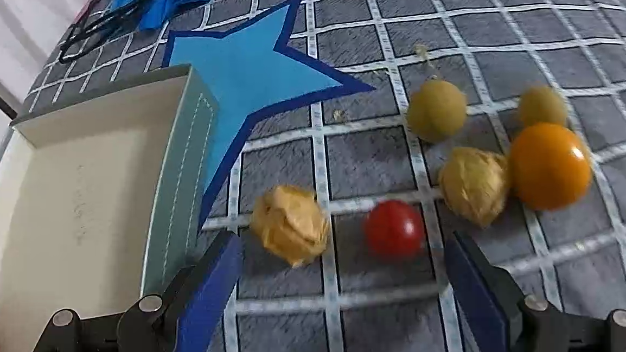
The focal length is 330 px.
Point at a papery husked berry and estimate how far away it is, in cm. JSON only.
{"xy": [289, 225], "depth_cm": 11.2}
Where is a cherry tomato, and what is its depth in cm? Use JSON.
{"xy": [394, 228], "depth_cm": 11.2}
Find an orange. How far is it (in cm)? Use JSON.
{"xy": [550, 166], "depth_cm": 10.3}
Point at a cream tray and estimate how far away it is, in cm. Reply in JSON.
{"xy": [96, 170], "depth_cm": 16.9}
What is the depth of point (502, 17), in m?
0.186
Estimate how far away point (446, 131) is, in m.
0.136
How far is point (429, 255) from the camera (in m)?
0.121
